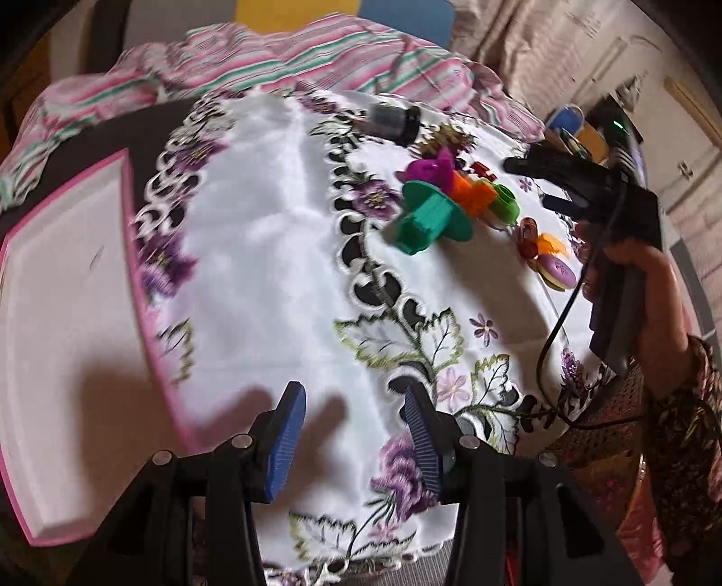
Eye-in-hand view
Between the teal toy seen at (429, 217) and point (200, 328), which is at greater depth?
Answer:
teal toy seen at (429, 217)
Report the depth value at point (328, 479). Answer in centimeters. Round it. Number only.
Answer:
14
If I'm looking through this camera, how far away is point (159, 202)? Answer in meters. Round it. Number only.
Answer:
0.18
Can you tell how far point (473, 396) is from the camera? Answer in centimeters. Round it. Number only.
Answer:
18
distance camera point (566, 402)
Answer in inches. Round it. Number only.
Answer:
8
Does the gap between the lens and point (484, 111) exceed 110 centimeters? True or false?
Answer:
false
